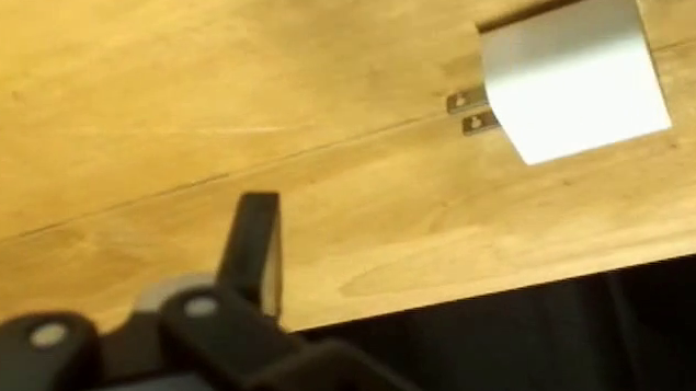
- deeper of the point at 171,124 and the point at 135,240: point at 135,240
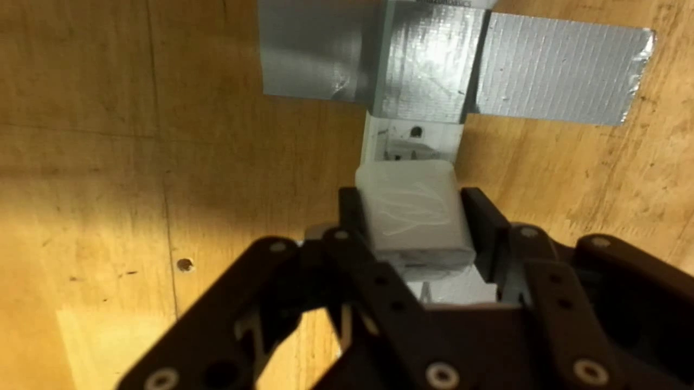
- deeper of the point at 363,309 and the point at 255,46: point at 255,46
